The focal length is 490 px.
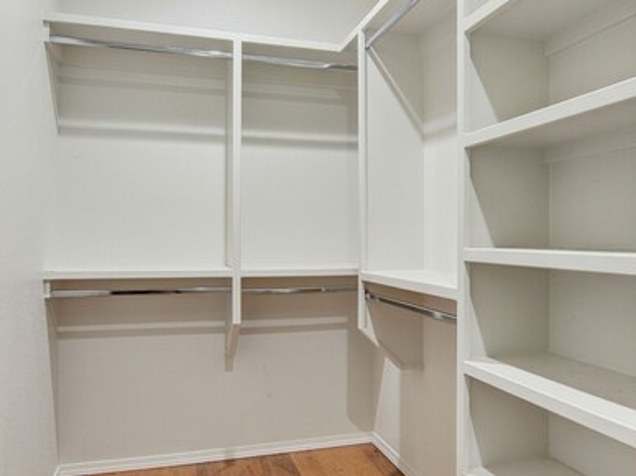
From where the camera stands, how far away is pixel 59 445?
2325 mm

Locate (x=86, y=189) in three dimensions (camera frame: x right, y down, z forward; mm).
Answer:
(-1135, -239, 2332)

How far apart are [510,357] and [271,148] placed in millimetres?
1610

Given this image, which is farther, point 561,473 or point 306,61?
point 306,61

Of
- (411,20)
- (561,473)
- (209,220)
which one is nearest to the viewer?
(561,473)

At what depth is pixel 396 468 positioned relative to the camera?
245 cm

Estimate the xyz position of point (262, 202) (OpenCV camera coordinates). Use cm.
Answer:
(-30, -19, 256)

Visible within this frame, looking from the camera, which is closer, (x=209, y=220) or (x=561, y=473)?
(x=561, y=473)

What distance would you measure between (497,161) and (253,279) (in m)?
1.48

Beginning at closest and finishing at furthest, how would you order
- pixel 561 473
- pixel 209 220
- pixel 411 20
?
pixel 561 473
pixel 411 20
pixel 209 220

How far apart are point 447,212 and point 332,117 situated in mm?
926

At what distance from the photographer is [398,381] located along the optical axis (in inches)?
97.0

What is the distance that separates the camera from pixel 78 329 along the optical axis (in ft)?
7.69

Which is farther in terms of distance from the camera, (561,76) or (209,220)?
(209,220)

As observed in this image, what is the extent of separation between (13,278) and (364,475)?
1.78m

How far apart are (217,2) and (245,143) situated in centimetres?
75

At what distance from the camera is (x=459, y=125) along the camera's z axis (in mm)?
1410

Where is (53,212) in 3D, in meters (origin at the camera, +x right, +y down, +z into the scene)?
(-1.26, -0.12, 2.26)

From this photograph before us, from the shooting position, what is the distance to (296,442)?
8.66 ft

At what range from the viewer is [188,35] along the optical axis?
2.19 m

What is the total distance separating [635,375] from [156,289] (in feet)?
6.37

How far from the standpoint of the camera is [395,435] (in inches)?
98.5

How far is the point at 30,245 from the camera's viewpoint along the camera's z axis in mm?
1890
